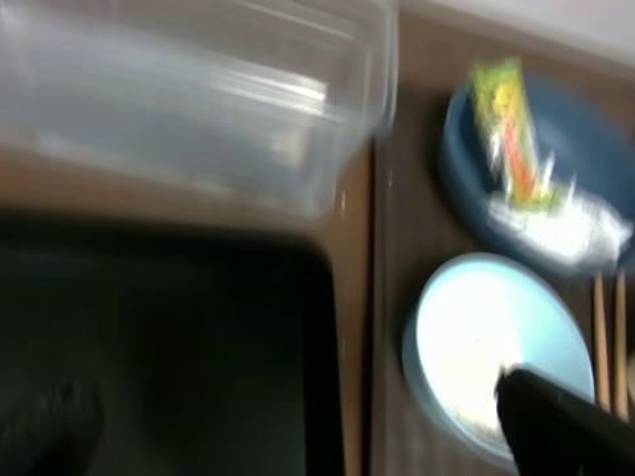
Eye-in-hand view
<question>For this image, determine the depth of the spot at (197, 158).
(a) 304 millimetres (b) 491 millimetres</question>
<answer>a</answer>
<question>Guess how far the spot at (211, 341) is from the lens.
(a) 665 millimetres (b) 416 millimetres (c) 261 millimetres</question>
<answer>c</answer>
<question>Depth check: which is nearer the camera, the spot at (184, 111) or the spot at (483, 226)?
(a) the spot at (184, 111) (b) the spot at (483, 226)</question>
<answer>a</answer>
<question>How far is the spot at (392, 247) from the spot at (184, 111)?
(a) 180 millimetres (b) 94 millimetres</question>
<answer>a</answer>
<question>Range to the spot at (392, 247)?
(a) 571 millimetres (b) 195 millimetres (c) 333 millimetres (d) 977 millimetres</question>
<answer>c</answer>
